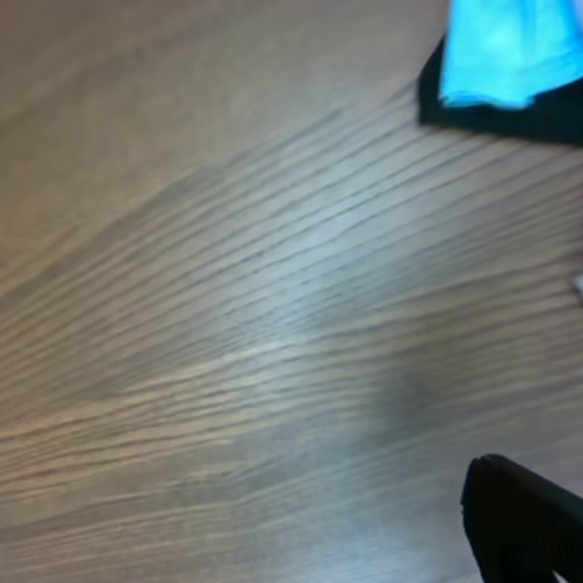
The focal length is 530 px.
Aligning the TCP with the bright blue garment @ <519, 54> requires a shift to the right.
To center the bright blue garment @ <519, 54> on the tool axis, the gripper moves 15 cm to the right and 7 cm up.
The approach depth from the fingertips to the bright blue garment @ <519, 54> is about 22 cm.
